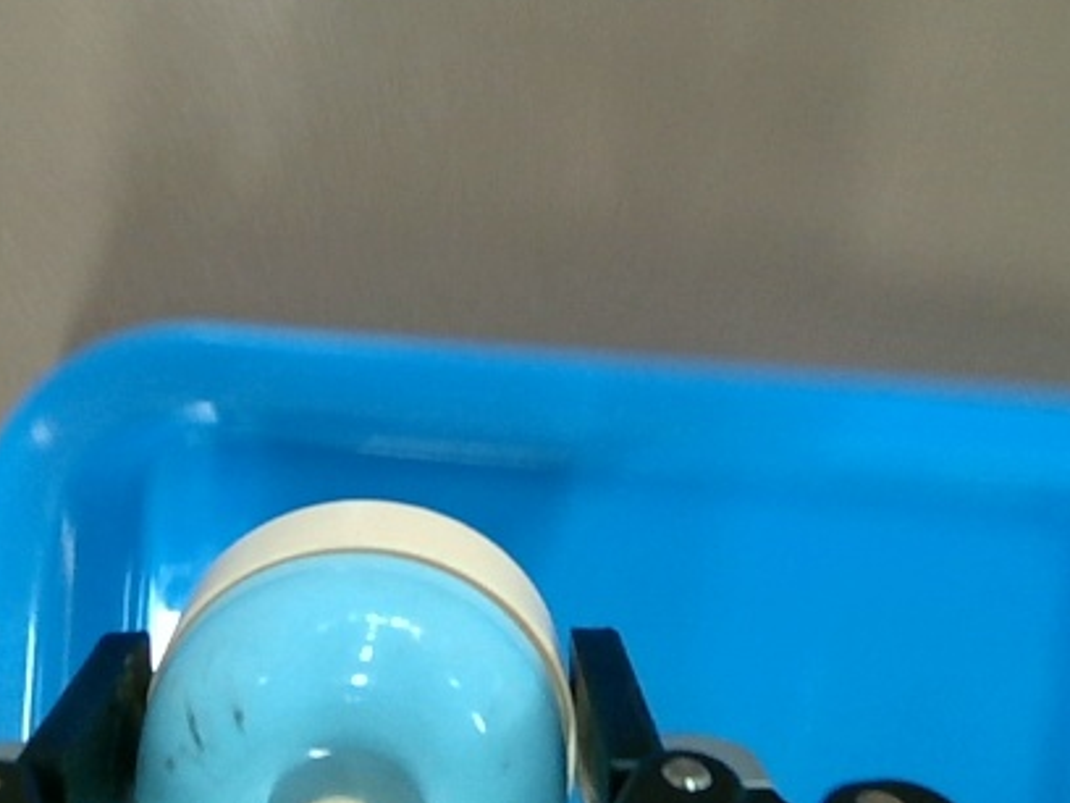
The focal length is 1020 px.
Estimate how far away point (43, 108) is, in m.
0.196
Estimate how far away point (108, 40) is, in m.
0.196
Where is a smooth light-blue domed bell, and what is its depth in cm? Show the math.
Position in the image: (357, 717)
Endpoints: (148, 713), (573, 713)
Span in the image = 573 - 148 = 425 px
Real span ≈ 5.6 cm
Distance from the camera = focal length * real span / span in the image = 1020 * 5.6 / 425 = 13.4 cm
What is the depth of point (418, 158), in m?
0.202
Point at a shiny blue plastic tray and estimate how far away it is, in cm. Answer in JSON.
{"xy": [840, 455], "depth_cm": 18.1}
